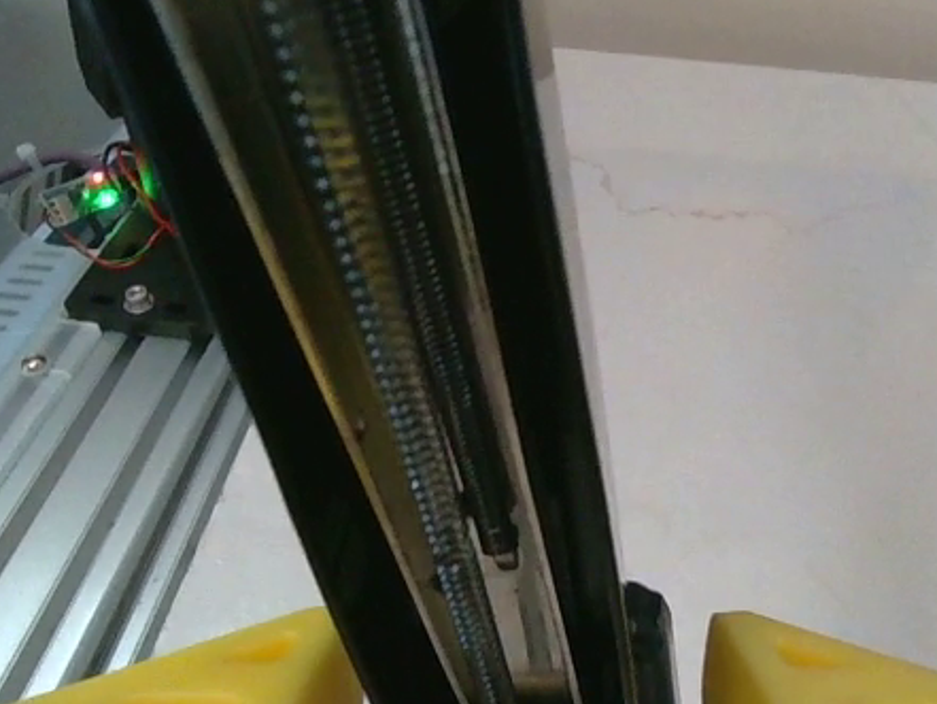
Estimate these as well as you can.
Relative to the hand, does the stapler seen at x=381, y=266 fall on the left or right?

left

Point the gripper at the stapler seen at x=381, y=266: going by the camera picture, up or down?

up

